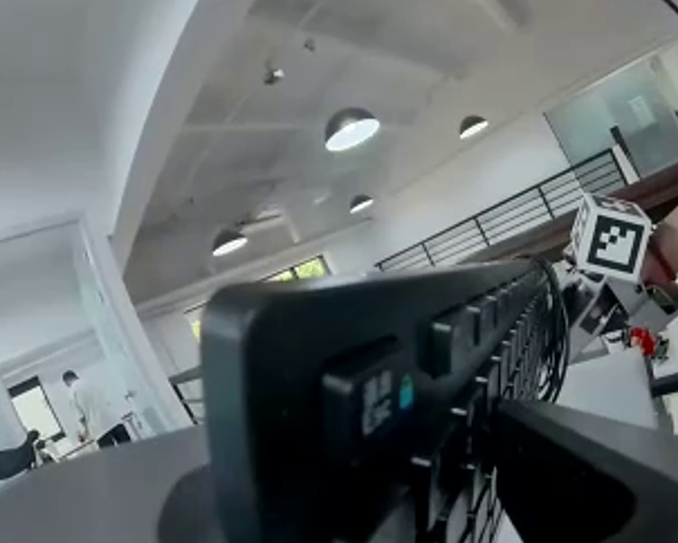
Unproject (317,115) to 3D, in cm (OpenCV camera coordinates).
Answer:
(-38.2, -229.7, 481.3)

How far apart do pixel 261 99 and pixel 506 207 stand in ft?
16.19

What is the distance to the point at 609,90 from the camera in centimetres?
462.9

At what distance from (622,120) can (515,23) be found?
2904mm

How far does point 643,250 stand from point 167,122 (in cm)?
192.4

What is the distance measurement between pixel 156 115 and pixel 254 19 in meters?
1.97

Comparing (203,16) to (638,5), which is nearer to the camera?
(203,16)

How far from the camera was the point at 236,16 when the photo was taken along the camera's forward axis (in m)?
1.13

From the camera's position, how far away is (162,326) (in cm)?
539.5

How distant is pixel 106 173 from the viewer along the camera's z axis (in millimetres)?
2332

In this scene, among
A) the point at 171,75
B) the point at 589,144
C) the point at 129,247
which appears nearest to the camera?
the point at 171,75

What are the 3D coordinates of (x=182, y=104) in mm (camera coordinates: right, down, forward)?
(-781, -778, 1525)

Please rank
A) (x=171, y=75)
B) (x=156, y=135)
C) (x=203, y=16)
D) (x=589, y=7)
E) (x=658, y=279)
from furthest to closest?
(x=589, y=7)
(x=156, y=135)
(x=171, y=75)
(x=203, y=16)
(x=658, y=279)

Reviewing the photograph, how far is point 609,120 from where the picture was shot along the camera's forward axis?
4.80 metres

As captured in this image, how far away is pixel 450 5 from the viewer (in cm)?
344.6

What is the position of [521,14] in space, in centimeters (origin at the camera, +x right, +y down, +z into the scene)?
(273.7, -415.1, 401.0)

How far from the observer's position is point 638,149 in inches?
181.24

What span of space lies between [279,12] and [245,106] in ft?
4.23

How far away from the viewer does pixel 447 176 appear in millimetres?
6677

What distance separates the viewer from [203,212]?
5.86m

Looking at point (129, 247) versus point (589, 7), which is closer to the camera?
point (129, 247)

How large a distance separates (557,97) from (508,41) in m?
1.59
